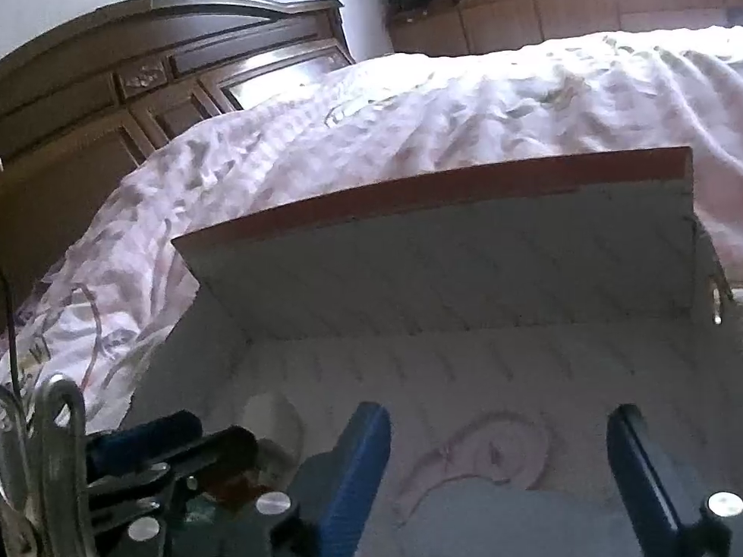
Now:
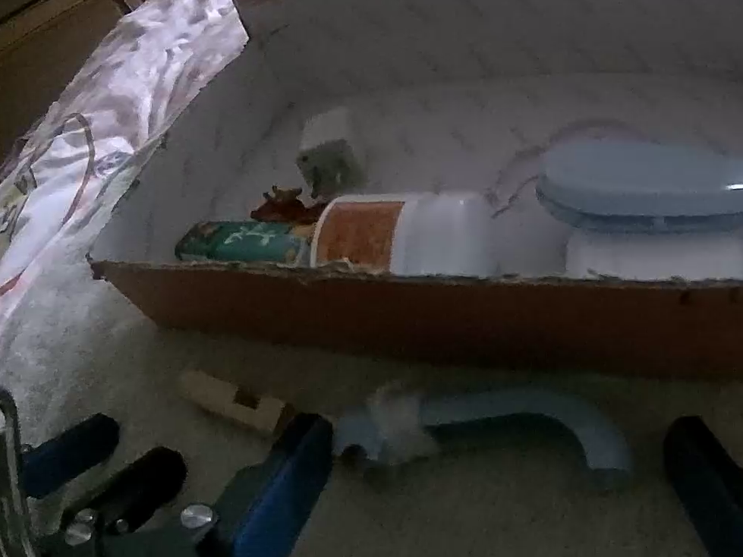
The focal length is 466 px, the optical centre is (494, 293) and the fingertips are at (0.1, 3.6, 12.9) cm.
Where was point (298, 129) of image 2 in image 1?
[248, 388]
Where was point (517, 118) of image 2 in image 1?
[431, 401]
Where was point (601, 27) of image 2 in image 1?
[516, 288]
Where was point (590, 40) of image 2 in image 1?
[508, 301]
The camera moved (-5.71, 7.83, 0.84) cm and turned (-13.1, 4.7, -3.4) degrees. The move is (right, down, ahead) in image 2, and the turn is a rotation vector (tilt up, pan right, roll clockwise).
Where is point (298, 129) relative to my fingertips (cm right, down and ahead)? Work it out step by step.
In image 1: (248, 388)
Lens distortion: too large to triangulate
Depth ≈ 23.7 cm
Right of the camera ≈ -11.2 cm
Down from the camera ≈ -9.3 cm
Offset = (right, down, depth) - fingertips = (-11.2, -9.3, 23.7) - (0.1, 3.6, 12.9) = (-11.3, -12.9, 10.8) cm
Between the fingers? no
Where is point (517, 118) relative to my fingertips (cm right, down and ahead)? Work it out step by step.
In image 1: (431, 401)
Lens distortion: too large to triangulate
Depth ≈ 20.1 cm
Right of the camera ≈ 1.0 cm
Down from the camera ≈ -8.0 cm
Offset = (right, down, depth) - fingertips = (1.0, -8.0, 20.1) - (0.1, 3.6, 12.9) = (0.9, -11.6, 7.2) cm
Between the fingers? no
